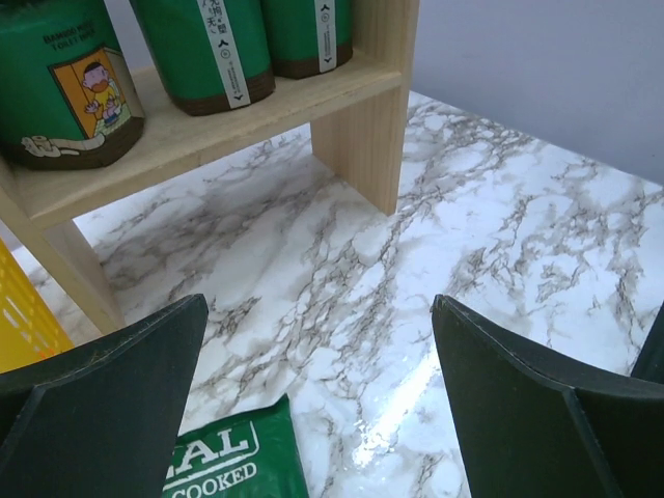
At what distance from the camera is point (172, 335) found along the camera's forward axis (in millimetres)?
121

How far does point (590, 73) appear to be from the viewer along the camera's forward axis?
64.1 centimetres

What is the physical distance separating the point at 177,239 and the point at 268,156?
0.223 meters

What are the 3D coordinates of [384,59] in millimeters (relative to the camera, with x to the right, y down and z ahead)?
(54, -213, 443)

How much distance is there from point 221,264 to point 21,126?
0.920 ft

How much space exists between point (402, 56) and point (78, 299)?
0.397 meters

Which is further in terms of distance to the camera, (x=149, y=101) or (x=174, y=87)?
(x=149, y=101)

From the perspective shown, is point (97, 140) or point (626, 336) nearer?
point (97, 140)

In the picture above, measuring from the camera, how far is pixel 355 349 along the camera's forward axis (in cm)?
45.8

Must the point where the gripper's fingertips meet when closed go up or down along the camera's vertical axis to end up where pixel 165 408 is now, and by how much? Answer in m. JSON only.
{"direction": "down", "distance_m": 0.025}

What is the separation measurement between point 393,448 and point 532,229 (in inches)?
14.39

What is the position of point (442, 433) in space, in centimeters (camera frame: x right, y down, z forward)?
(10.6, 17.6, 39.6)

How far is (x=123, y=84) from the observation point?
0.333m

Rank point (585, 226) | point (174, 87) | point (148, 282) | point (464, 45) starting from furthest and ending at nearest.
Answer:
point (464, 45) > point (585, 226) > point (148, 282) > point (174, 87)

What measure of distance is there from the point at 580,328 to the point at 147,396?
49.6 cm

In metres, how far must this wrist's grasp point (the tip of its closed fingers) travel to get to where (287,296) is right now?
0.365

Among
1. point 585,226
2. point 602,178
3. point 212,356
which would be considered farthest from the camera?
point 602,178

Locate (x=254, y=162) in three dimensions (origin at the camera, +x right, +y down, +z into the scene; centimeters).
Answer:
(-13.6, -15.6, 69.2)

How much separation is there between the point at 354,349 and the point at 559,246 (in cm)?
32.2

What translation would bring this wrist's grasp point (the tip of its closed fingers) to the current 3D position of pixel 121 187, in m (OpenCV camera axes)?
(-0.167, -0.073, 0.179)

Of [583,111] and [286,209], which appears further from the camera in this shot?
[583,111]

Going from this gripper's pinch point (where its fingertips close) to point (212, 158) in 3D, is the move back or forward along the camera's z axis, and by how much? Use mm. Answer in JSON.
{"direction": "forward", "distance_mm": 210}

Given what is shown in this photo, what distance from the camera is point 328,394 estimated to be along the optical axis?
425 mm

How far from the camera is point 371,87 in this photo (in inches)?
16.61

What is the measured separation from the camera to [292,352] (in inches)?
18.00

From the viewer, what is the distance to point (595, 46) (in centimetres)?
61.6

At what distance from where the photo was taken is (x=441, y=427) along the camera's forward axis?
1.312 ft
